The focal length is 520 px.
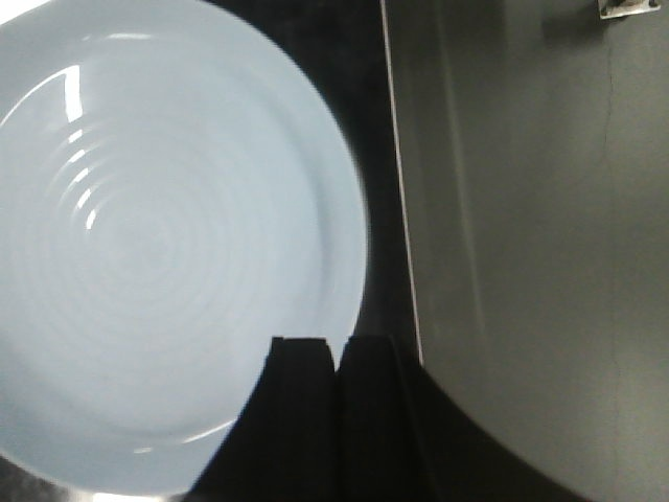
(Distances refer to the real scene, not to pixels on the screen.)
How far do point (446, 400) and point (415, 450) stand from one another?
1.5 cm

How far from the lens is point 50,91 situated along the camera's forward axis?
8.23 inches

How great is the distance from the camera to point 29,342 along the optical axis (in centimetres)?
21.8

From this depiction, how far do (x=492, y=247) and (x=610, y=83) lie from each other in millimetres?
333

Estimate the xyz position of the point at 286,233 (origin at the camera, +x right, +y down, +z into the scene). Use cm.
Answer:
(-1.9, 0.0, 20.9)

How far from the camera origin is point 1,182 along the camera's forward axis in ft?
0.704

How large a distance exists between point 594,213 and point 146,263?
0.921m

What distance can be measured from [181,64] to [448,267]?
82.6 centimetres

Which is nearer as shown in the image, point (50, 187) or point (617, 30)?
point (50, 187)

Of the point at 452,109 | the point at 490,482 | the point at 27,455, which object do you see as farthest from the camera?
the point at 452,109

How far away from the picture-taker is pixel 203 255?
0.694ft

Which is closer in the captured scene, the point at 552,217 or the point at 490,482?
the point at 490,482

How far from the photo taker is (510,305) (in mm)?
964

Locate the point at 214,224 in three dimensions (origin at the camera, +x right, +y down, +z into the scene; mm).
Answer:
(-49, -4, 210)

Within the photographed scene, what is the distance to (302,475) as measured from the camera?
0.070 m

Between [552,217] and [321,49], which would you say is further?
[552,217]

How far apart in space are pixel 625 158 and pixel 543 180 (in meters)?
0.160

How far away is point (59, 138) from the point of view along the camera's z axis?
0.212 meters

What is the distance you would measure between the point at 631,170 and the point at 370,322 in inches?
36.52

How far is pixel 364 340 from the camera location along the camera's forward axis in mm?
105

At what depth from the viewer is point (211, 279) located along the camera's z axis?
0.695 ft

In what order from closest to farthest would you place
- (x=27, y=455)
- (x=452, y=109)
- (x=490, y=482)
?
(x=490, y=482), (x=27, y=455), (x=452, y=109)

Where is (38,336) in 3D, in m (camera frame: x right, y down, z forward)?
(-0.124, 0.043, 0.219)
